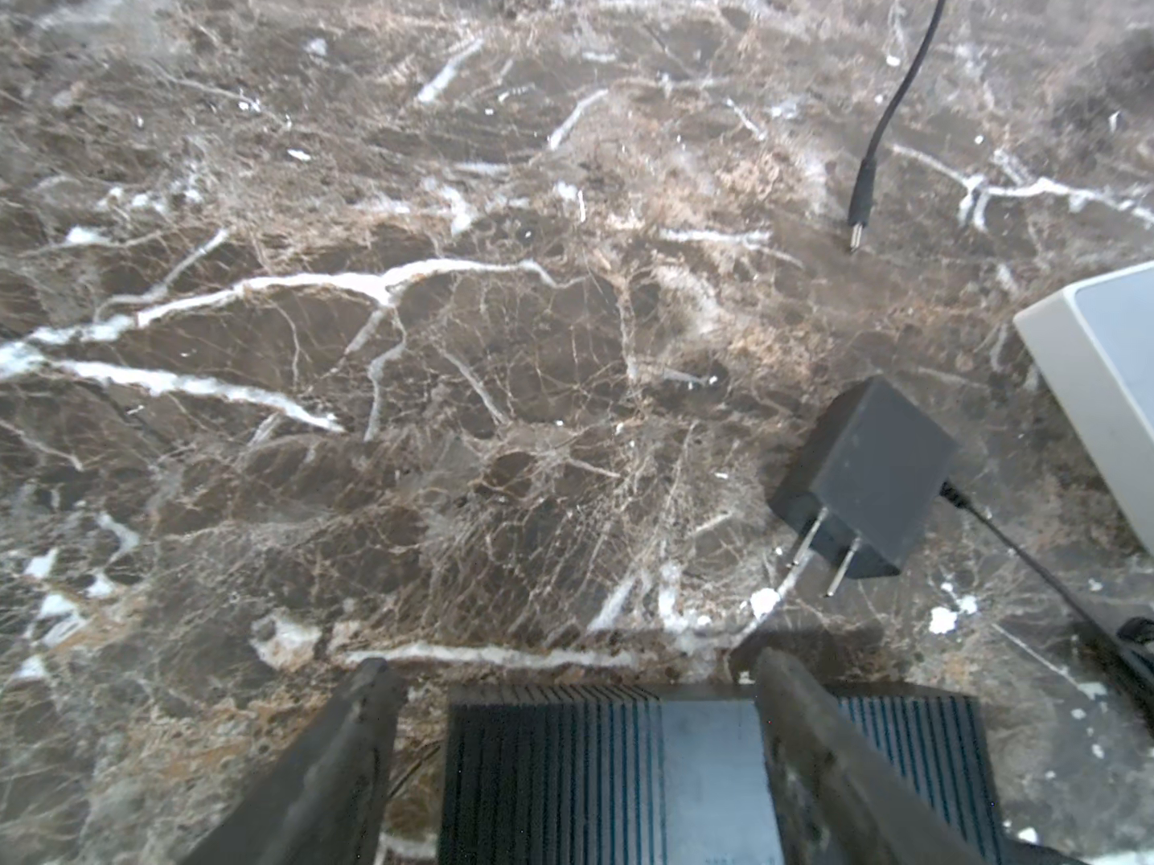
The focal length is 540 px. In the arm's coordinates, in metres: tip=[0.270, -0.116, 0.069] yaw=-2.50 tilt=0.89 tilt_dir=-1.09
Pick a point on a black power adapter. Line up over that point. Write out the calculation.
Black power adapter: pixel (856, 491)
Going straight down, the gripper lands at: (524, 671)
Offset right in the image ≈ 0.094 m
Offset up in the image ≈ 0.044 m
Image right, in the arm's axes = (cos(yaw), sin(yaw)) = (cos(-2.50), sin(-2.50)) = (-0.801, -0.598)
Image up, in the arm's axes = (-sin(yaw), cos(yaw)) = (0.598, -0.801)
Move = offset right · image right + offset up · image up = 0.094 · (-0.801, -0.598) + 0.044 · (0.598, -0.801) = (-0.049, -0.091) m
New position = tip + move = (0.270, -0.116) + (-0.049, -0.091) = (0.221, -0.207) m
Distance to move = √((-0.049)² + (-0.091)²) = 0.103 m
Lined up to begin with (within 0.02 m)? 0.103 ≥ 0.02, so no
